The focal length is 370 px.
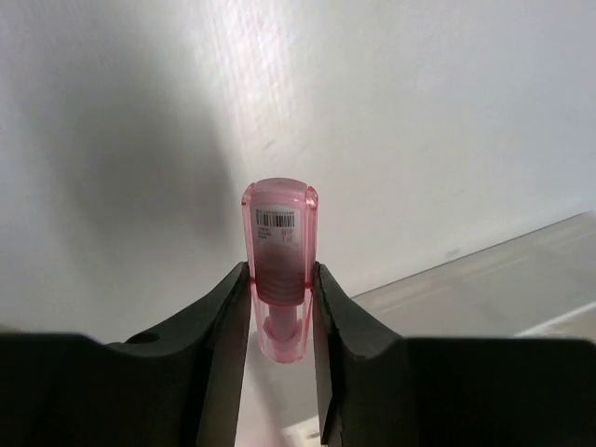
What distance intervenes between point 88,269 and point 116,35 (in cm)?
14.1

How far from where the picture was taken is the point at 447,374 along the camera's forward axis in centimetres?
3.2

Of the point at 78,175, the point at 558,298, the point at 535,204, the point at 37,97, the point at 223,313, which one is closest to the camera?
the point at 223,313

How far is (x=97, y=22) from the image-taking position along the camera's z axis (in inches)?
7.22

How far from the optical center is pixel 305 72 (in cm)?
22.1

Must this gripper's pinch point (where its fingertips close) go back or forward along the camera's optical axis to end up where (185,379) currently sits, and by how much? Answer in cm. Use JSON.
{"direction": "back", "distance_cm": 9.5}

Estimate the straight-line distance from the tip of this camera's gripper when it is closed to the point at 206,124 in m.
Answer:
0.116

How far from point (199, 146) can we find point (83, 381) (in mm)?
203

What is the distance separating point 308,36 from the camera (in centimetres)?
21.3

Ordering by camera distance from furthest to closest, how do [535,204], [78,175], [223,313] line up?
[535,204], [78,175], [223,313]

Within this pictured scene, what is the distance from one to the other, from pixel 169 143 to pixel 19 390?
0.204 metres

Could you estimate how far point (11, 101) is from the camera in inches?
7.36

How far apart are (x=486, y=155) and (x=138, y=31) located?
0.254m

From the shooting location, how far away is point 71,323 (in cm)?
24.6

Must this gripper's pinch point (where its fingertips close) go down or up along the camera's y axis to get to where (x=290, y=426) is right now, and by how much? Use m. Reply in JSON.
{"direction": "down", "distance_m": 0.102}

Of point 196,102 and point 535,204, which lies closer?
point 196,102

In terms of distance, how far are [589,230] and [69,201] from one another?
1.337 ft

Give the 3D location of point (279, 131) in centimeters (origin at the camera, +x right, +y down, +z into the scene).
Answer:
(-1.2, -6.2, 23.2)

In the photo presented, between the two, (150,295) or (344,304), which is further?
(150,295)

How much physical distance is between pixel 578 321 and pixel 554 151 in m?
0.150

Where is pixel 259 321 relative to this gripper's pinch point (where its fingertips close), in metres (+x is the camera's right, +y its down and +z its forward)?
(-0.010, 0.023, 0.006)

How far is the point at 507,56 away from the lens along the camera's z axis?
0.830 feet

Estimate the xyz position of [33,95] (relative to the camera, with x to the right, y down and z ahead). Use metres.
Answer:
(-0.138, -0.070, 0.188)

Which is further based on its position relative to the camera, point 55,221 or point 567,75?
point 567,75

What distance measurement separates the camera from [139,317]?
0.847 feet

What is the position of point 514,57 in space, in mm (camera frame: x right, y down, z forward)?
(153, -122, 255)

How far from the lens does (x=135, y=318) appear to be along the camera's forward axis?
10.15 inches
